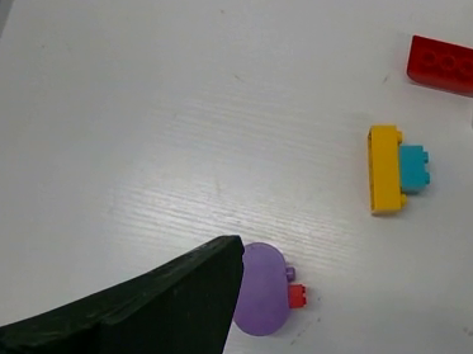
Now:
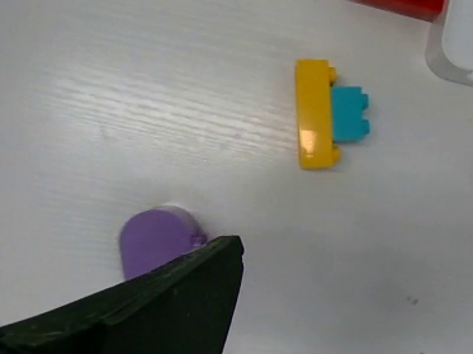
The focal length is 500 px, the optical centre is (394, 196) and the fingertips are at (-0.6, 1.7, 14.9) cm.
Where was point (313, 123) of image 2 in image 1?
[383, 175]
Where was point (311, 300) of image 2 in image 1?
[381, 330]
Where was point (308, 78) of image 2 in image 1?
[380, 139]
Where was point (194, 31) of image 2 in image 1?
[290, 109]
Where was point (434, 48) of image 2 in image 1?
out of view
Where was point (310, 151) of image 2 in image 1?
[381, 198]
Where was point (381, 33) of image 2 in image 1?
[435, 107]
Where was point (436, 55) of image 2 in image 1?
out of view
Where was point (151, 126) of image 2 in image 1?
[254, 181]
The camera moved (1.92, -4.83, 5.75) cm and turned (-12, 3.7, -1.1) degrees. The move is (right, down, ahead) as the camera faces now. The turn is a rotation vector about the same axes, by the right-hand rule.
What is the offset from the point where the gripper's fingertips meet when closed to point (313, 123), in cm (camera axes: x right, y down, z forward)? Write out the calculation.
Match in image 1: (383, 175)
Lens distortion: small
Without the rotation = (383, 175) rotated by (12, -3.7, 1.1) degrees = (351, 67)
Shift in y = 67 − 123 = -56 px
Pixels from centre = 67 − 196 = -129 px
Depth = (focal length × move down − pixels from centre × move ahead) ÷ shift = (500 × (-4.83) − (-129) × 5.75) ÷ (-56) = (-2415 − (-741.75)) ÷ (-56) = -1673.25 ÷ (-56) = 29.9 cm
Right of the camera = (x − centre x) × depth ÷ focal length = (313 − 394) × 29.9 ÷ 500 = -4.8 cm
Down from the camera = (y − centre y) × depth ÷ focal length = (123 − 196) × 29.9 ÷ 500 = -4.4 cm
From the fingertips = (right, down, depth) − fingertips = (-4.8, -4.4, 29.9) − (-0.6, 1.7, 14.9) = (-4.2, -6.1, 15.0) cm
Would the fingertips close on that exact spot? no
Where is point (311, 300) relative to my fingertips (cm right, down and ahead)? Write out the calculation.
Match in image 1: (381, 330)
Lens distortion: small
Without the rotation = (381, 330) rotated by (12, -3.7, 1.1) degrees = (348, 222)
Shift in y = 222 − 300 = -78 px
Pixels from centre = 222 − 196 = 26 px
Depth = (focal length × move down − pixels from centre × move ahead) ÷ shift = (500 × (-4.83) − 26 × 5.75) ÷ (-78) = (-2415 − 149.5) ÷ (-78) = -2564.5 ÷ (-78) = 32.9 cm
Right of the camera = (x − centre x) × depth ÷ focal length = (311 − 394) × 32.9 ÷ 500 = -5.5 cm
Down from the camera = (y − centre y) × depth ÷ focal length = (300 − 196) × 32.9 ÷ 500 = 6.8 cm
From the fingertips = (right, down, depth) − fingertips = (-5.5, 6.8, 32.9) − (-0.6, 1.7, 14.9) = (-4.9, 5.1, 18.0) cm
Would the fingertips close on that exact spot? no
